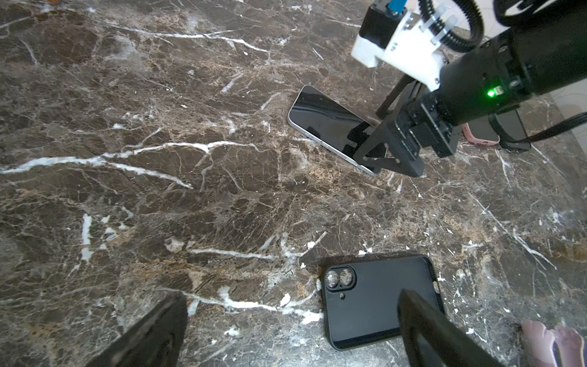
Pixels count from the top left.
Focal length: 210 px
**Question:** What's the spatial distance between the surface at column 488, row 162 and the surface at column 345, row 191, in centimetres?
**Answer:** Roughly 29.7 cm.

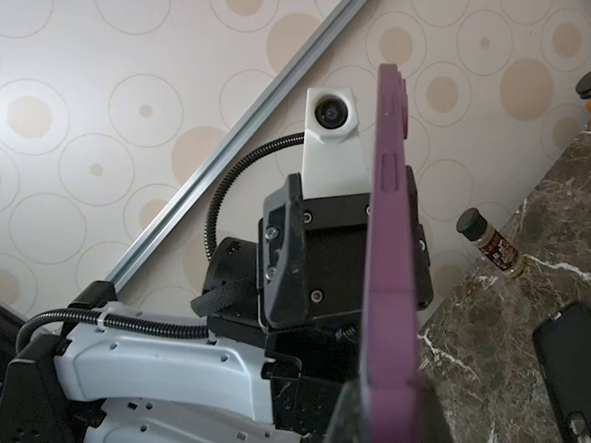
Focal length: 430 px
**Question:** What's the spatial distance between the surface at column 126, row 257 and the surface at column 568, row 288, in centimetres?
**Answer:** Roughly 62.9 cm.

